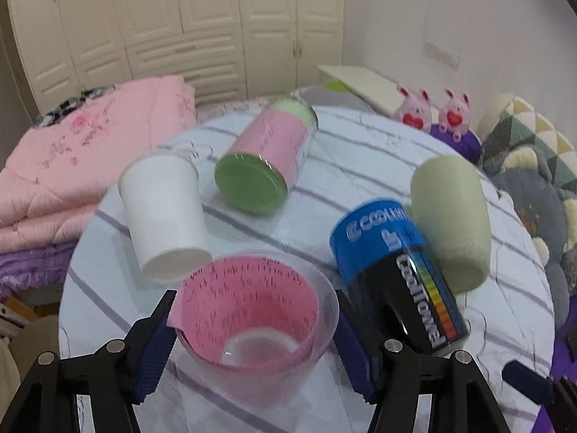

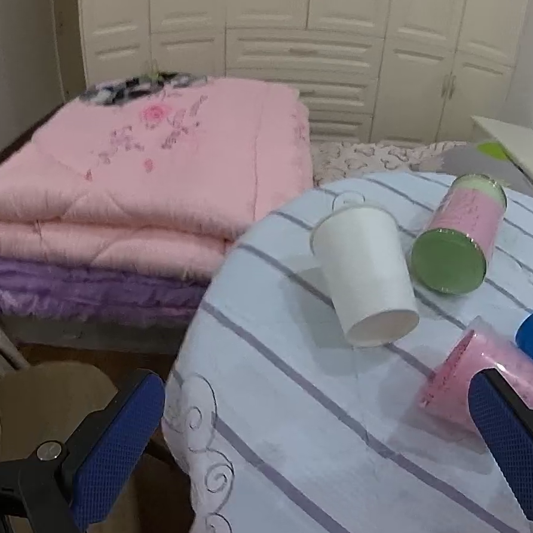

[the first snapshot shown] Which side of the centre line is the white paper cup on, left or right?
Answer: left
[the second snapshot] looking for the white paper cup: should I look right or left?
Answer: right
